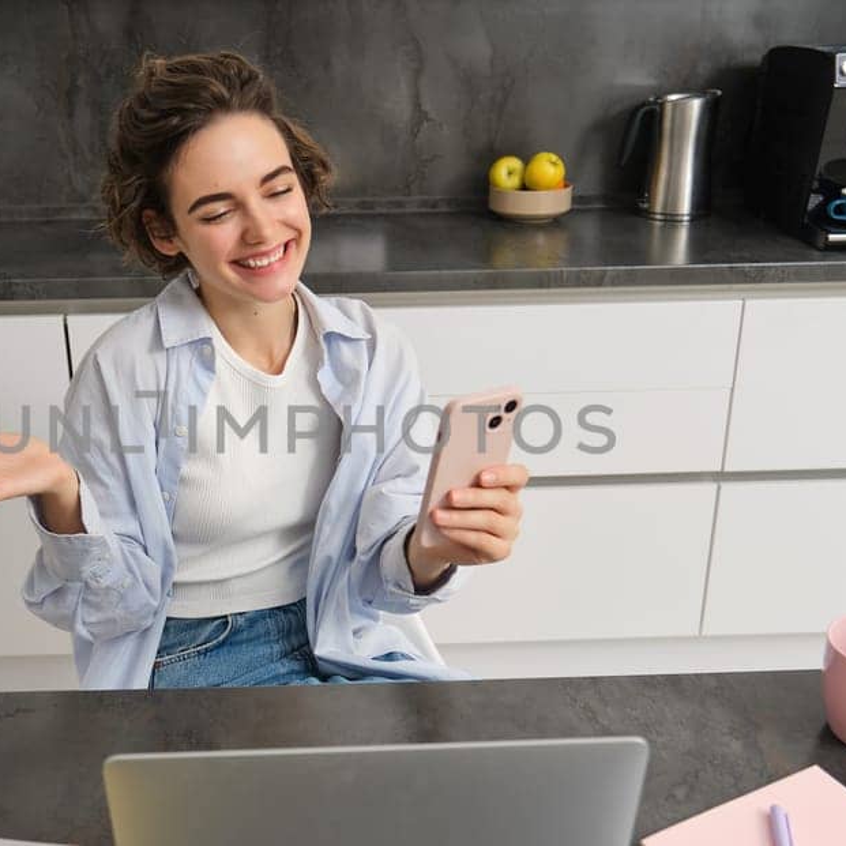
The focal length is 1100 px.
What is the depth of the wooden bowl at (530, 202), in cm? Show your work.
Edge pixels: (487, 205), (573, 203)
Physical span: about 15.9 cm
Span in pixels = sqrt((573 - 487)^2 + (205 - 203)^2) = 86 px
Distance = focal length * physical span / span in pixels = 1100 * 15.9 / 86 = 203.4 cm
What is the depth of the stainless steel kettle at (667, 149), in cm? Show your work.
Edge pixels: (671, 93), (671, 221)
Physical span: about 23.4 cm
Span in pixels = 221 - 93 = 128 px
Distance = focal length * physical span / span in pixels = 1100 * 23.4 / 128 = 201.1 cm
